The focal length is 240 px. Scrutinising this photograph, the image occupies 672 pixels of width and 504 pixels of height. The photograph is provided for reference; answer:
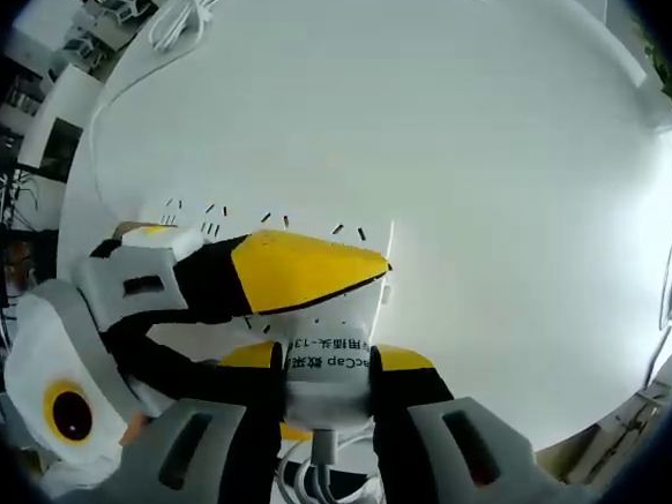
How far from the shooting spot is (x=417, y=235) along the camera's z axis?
0.159 meters

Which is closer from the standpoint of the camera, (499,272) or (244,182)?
(499,272)

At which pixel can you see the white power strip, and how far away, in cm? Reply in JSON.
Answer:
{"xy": [328, 386], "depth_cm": 7.9}

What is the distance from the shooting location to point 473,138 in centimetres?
15.5

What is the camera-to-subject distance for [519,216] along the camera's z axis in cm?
14.8

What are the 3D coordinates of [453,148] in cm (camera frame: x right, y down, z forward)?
(8.9, -7.7, 15.7)

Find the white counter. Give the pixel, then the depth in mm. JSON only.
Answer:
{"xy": [441, 105], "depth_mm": 159}

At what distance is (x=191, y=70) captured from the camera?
19.6cm

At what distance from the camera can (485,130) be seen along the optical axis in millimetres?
154

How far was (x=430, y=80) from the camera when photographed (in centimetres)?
16.1

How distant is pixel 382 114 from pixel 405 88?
37mm

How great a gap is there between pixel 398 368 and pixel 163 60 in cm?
45.1

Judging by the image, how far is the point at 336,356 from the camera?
0.093 meters

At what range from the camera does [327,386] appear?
7.9cm

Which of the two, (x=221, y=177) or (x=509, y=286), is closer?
(x=509, y=286)

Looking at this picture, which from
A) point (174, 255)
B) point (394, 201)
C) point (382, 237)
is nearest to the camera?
point (174, 255)

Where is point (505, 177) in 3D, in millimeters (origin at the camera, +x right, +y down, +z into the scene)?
(133, -56, 151)

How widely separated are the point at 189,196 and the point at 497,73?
29.8 cm

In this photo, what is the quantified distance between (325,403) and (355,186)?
135 millimetres
